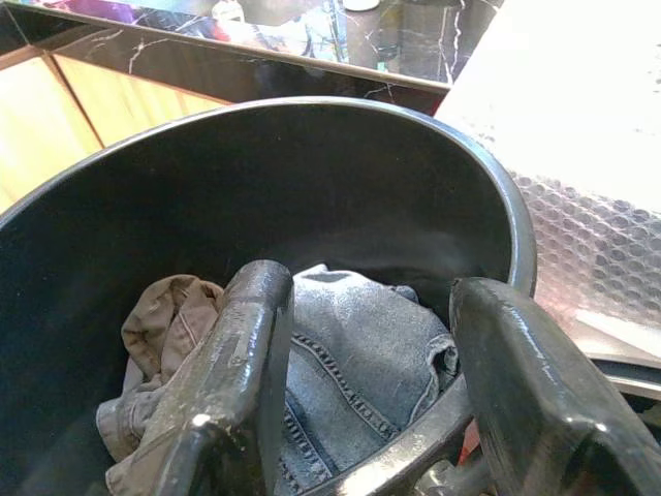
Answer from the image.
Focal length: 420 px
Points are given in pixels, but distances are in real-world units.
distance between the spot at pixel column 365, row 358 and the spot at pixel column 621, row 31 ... 26 centimeters
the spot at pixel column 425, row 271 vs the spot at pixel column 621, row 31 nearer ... the spot at pixel column 621, row 31
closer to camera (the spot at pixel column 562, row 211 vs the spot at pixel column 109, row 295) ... the spot at pixel column 562, row 211
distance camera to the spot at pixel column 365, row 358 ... 33 centimeters
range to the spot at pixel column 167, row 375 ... 32 centimeters
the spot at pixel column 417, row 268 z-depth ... 33 centimeters
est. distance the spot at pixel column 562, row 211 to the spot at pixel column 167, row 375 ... 30 centimeters
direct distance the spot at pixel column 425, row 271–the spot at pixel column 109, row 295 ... 26 centimeters
